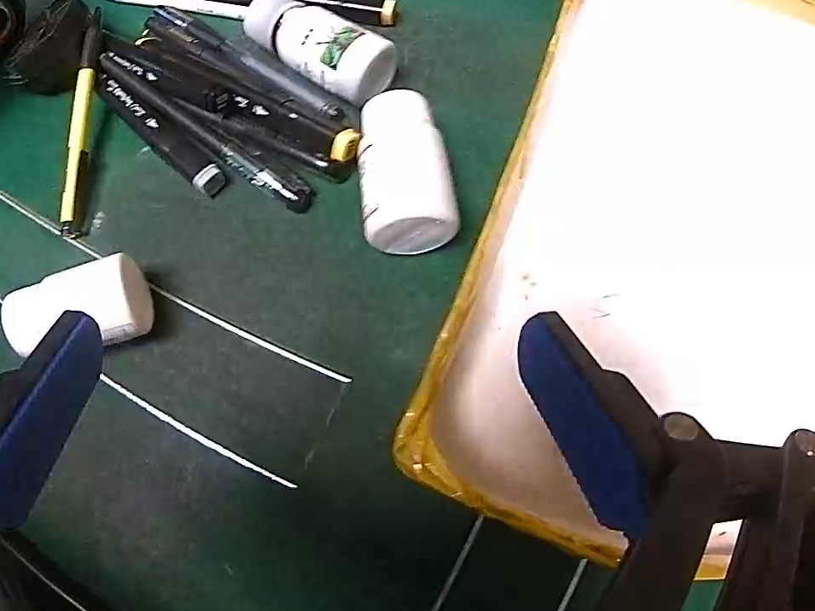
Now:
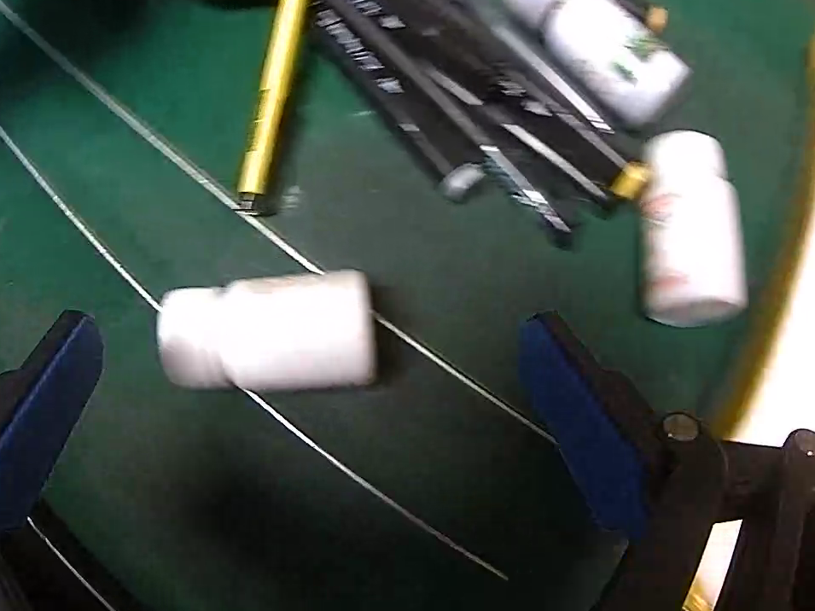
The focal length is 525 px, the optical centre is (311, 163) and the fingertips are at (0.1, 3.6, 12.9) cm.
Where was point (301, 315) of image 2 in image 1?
[83, 288]
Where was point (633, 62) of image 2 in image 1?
[337, 52]
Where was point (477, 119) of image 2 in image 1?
[217, 131]
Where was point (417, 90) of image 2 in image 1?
[171, 121]
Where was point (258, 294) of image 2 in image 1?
[56, 281]
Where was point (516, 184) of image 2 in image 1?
[251, 171]
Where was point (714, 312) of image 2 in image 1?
[430, 232]
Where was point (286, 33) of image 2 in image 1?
[81, 103]
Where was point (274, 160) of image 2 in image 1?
[80, 195]
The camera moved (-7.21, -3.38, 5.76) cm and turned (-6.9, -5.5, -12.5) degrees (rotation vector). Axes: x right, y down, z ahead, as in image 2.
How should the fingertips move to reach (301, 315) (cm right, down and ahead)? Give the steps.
In image 1: (83, 288)
Lens distortion: too large to triangulate
Depth by eye ≈ 13.4 cm
Right of the camera = (x - centre x) × depth / focal length = (301 - 311) × 13.4 / 525 = -0.3 cm
Down from the camera = (y - centre y) × depth / focal length = (315 - 163) × 13.4 / 525 = 3.9 cm
Offset = (right, down, depth) - fingertips = (-0.3, 3.9, 13.4) - (0.1, 3.6, 12.9) = (-0.4, 0.3, 0.5) cm
Between the fingers? yes
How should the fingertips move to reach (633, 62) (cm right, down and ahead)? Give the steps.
In image 1: (337, 52)
Lens distortion: too large to triangulate
Depth by eye ≈ 16.6 cm
Right of the camera ≈ 12.0 cm
Down from the camera ≈ -3.8 cm
Offset = (right, down, depth) - fingertips = (12.0, -3.8, 16.6) - (0.1, 3.6, 12.9) = (11.9, -7.4, 3.7) cm
Between the fingers? no
